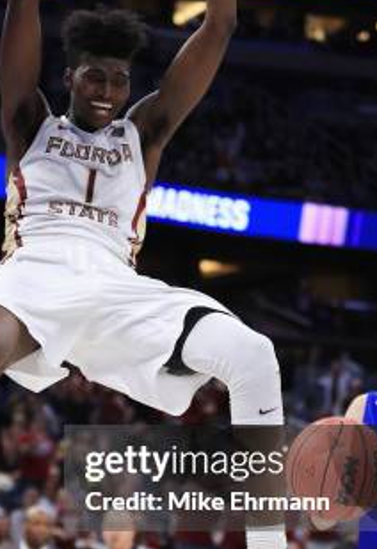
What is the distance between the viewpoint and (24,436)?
63.3ft

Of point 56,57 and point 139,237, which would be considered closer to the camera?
point 139,237

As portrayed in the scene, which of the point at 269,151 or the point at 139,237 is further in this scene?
the point at 269,151

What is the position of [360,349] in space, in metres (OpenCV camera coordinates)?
(3.12, 1.36, 29.09)

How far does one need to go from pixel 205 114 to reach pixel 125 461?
76.5 ft

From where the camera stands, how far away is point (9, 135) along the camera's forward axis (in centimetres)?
556

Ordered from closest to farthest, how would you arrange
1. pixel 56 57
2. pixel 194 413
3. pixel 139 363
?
pixel 139 363, pixel 194 413, pixel 56 57

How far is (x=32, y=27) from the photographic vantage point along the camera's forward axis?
5.50 m

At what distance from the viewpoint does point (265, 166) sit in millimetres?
28183

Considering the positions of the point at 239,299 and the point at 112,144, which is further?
the point at 239,299

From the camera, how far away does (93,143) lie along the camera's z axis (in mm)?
5585

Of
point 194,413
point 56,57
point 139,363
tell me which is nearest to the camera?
point 139,363

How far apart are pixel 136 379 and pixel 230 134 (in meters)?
23.9

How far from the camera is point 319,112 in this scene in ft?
105

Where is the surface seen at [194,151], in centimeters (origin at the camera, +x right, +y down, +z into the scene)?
(11, -215, 2796)

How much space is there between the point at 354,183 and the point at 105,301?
79.2 ft

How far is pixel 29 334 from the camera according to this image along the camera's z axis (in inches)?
207

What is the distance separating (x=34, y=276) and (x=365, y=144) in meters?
25.4

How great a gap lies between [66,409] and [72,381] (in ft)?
2.71

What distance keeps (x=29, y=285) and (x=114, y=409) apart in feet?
53.1

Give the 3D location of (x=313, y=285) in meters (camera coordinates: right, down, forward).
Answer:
(2.52, 0.22, 32.19)

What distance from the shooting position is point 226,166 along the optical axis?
1090 inches

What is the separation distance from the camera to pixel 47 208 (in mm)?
5502
